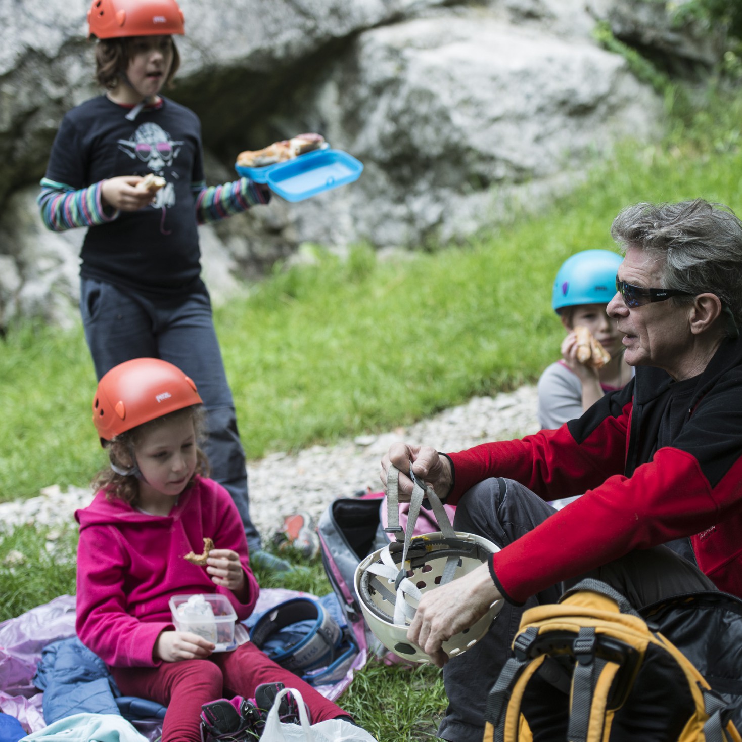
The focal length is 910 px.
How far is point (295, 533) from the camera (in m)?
4.42
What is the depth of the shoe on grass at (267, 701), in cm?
291.0
